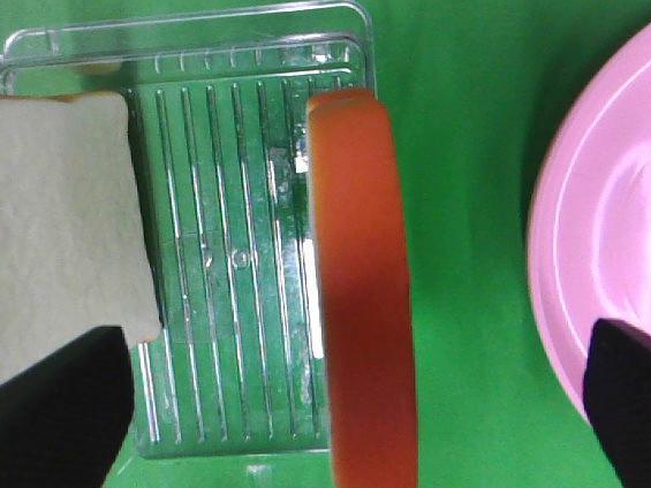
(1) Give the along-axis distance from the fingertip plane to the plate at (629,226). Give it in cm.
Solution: 10.6
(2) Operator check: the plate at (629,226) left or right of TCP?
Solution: right
